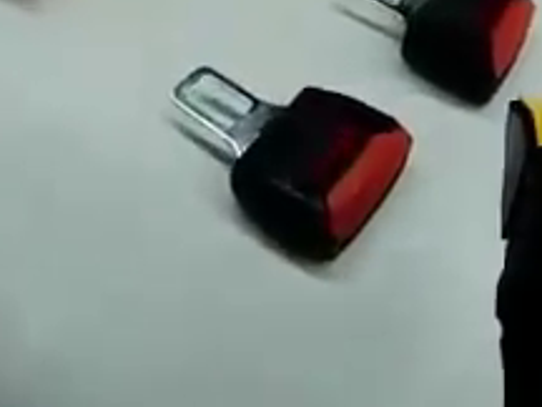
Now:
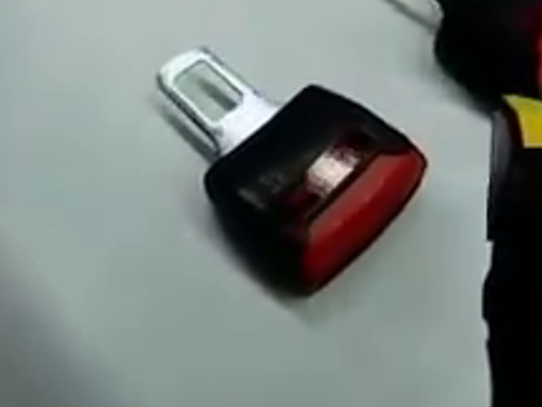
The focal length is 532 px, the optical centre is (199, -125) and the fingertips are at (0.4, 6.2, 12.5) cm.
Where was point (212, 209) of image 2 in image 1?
[236, 200]
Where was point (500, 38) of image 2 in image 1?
[458, 39]
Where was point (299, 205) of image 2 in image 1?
[319, 183]
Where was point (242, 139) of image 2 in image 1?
[253, 140]
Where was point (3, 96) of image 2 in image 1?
[25, 124]
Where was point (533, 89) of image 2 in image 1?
[490, 77]
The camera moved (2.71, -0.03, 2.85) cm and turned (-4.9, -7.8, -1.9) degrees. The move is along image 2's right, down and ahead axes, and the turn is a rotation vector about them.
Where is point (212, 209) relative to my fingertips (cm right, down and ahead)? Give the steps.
In image 1: (236, 200)
Lens distortion: noticeable, but triangulation still works here
Corrected for the turn = (236, 200) rotated by (4.9, 7.8, 1.9) degrees = (297, 147)
Disparity in x = 297 - 212 = 85 px
Pixels from centre = 297 - 199 = 98 px
Depth = (focal length · move right - pixels from centre · move ahead) / disparity = (532 · 2.71 - 98 · 2.85) / 85 = (1441.72 - 279.3) / 85 = 1162.42 / 85 = 13.7 cm
Right of the camera ≈ 0.4 cm
Down from the camera ≈ 10.1 cm
From the fingertips = (right, down, depth) - fingertips = (0.4, 10.1, 13.7) - (0.4, 6.2, 12.5) = (0.0, 3.9, 1.2) cm
Between the fingers? no
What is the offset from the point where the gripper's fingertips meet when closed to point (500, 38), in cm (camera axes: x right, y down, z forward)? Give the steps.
In image 1: (458, 39)
Lens distortion: too large to triangulate
Depth ≈ 14.0 cm
Right of the camera ≈ 9.3 cm
Down from the camera ≈ 5.1 cm
From the fingertips = (right, down, depth) - fingertips = (9.3, 5.1, 14.0) - (0.4, 6.2, 12.5) = (8.9, -1.1, 1.5) cm
Between the fingers? no
